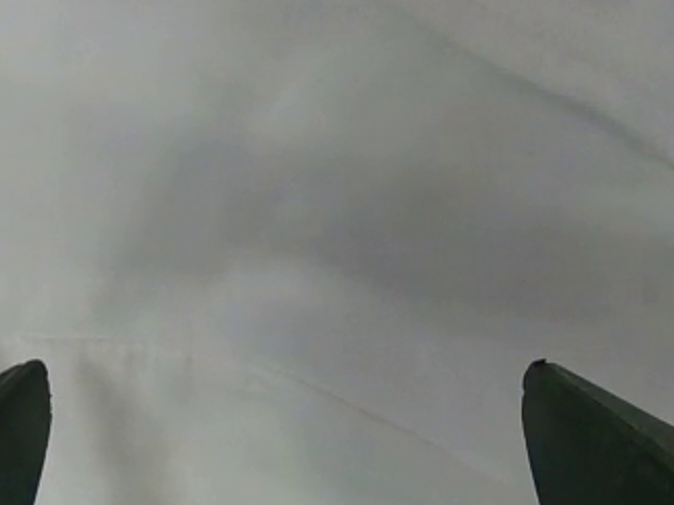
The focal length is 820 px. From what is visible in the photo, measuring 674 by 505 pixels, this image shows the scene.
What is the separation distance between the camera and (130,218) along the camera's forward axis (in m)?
0.195

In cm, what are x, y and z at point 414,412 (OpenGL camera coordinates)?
(1.9, -3.9, -20.2)

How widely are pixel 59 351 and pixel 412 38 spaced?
0.408ft

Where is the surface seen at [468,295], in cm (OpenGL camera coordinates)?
(2.9, -1.0, -18.6)

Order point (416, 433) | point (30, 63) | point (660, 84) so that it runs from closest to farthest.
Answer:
point (660, 84)
point (30, 63)
point (416, 433)

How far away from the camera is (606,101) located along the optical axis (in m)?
0.163

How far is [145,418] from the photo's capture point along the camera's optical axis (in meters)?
0.221

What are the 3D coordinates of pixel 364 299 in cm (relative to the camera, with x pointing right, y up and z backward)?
(0.6, -1.1, -19.2)

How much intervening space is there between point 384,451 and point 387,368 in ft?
0.083

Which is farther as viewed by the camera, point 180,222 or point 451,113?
point 180,222

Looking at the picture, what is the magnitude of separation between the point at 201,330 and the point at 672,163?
4.48 inches

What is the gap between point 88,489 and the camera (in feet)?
0.775

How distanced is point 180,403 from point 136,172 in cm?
6.5

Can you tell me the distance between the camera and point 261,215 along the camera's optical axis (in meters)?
0.188

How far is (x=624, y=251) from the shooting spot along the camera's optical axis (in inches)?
6.90

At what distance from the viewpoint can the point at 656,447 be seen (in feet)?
0.331

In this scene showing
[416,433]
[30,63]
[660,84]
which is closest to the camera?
[660,84]

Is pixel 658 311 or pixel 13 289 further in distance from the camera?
pixel 13 289

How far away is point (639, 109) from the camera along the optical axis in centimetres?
16.3

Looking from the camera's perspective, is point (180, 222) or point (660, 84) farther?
point (180, 222)

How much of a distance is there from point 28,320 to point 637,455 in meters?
0.165

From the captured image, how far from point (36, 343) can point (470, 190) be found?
0.122 meters

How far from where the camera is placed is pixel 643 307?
0.179 meters
